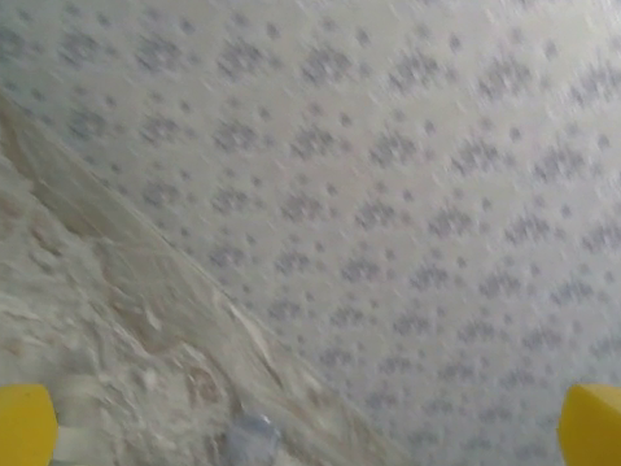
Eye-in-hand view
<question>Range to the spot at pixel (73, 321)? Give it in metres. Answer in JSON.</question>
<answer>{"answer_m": 0.486}</answer>
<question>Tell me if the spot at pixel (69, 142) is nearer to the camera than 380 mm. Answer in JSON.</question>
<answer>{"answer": false}</answer>
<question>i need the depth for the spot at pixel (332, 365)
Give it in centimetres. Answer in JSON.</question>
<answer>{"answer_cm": 76.6}</answer>
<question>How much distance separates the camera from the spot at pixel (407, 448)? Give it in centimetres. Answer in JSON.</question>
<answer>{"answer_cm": 86.3}</answer>
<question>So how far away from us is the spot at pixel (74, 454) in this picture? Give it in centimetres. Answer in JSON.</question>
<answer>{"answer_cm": 42.9}</answer>
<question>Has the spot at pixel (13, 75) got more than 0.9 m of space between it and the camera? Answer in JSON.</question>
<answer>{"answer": false}</answer>
